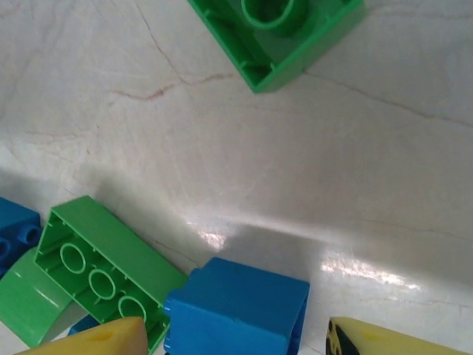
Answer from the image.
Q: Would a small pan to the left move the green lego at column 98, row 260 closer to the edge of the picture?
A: no
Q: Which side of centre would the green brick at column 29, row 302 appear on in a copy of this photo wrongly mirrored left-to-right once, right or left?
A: right
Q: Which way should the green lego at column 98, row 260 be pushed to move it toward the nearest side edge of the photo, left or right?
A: left
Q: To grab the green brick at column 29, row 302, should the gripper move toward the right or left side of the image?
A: left
